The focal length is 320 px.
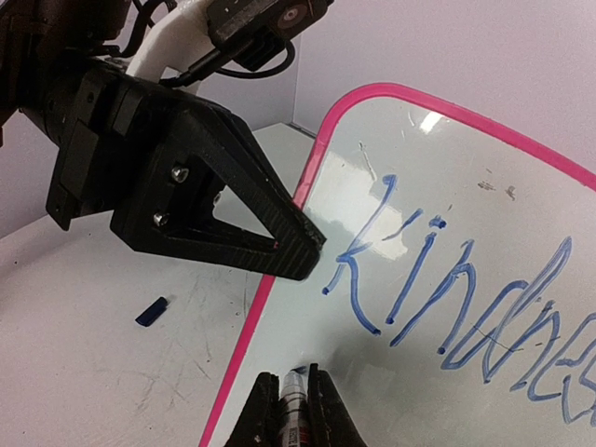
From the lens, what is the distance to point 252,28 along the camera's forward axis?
116 millimetres

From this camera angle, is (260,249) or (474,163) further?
(260,249)

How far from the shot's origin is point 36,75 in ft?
0.420

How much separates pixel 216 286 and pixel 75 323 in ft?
0.600

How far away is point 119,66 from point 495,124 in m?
0.170

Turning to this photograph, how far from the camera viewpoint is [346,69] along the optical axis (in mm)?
592

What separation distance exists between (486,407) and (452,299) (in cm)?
5.6

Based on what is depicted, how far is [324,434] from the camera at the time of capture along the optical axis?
0.199 ft

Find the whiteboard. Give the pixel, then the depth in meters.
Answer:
(466, 186), 0.108 meters

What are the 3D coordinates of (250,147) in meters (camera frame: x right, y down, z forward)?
(-0.018, -0.035, 0.144)

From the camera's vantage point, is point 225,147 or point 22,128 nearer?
point 225,147

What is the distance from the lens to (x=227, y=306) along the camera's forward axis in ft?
1.170

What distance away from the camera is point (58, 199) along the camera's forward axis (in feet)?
0.361

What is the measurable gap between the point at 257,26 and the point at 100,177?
0.293 ft

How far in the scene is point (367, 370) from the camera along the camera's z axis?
0.128m

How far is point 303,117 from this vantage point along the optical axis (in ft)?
2.465

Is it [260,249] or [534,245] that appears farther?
[260,249]

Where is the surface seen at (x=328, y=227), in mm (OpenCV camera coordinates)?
(15, 1, 131)
